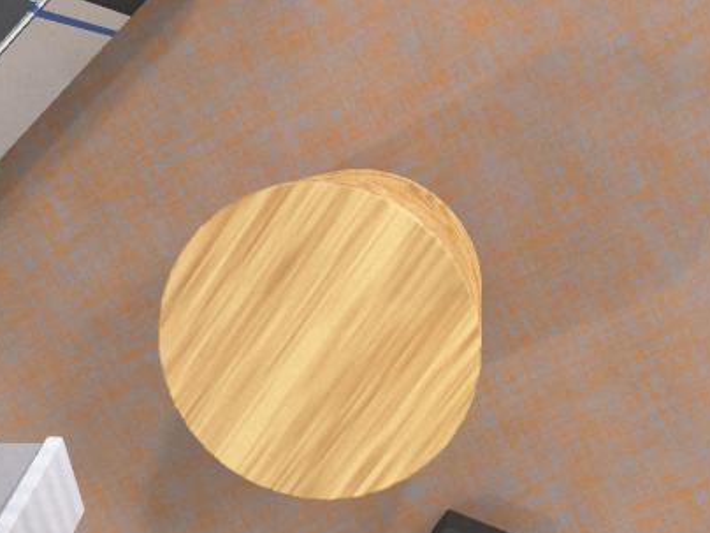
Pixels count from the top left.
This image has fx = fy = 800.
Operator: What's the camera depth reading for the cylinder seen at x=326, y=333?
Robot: 13.1 cm
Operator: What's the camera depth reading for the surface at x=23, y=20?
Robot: 15.1 cm
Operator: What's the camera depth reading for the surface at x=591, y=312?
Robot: 17.3 cm
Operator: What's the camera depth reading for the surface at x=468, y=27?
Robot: 16.8 cm
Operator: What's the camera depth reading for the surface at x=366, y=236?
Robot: 12.7 cm
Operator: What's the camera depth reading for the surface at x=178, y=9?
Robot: 17.7 cm
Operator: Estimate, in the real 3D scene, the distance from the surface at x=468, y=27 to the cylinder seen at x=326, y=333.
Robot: 7.7 cm
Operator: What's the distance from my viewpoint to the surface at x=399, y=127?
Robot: 17.3 cm
